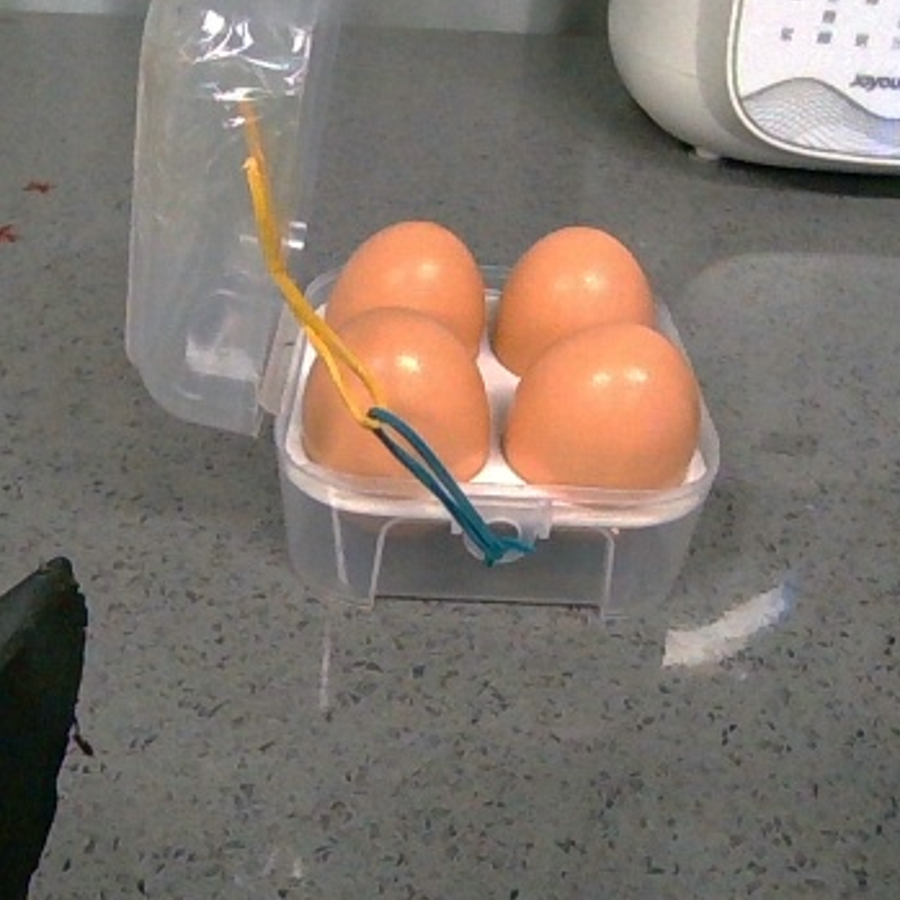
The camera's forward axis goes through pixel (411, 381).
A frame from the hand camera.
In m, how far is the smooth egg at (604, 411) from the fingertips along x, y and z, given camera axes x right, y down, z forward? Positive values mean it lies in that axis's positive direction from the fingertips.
[0.031, -0.015, 0.112]
